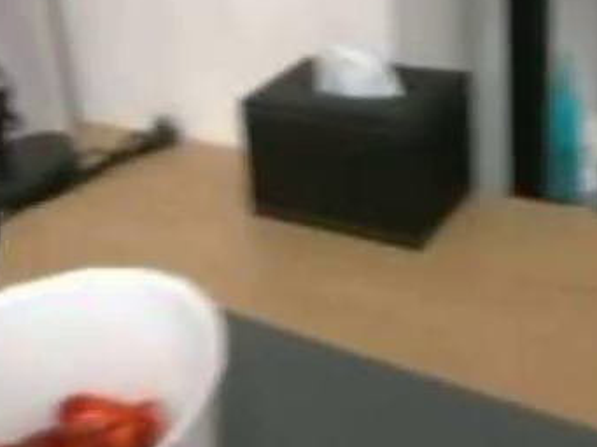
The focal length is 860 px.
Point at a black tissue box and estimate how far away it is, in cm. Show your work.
Location: (363, 167)
Edge pixels: (248, 145), (468, 161)
Size in pixels = sqrt((468 - 248)**2 + (161 - 145)**2) = 221 px
True size ~ 21.9 cm
Distance from the camera = focal length * true size / size in pixels = 860 * 21.9 / 221 = 85.2 cm
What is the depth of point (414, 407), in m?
0.618
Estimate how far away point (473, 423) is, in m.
0.595
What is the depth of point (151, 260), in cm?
86.3
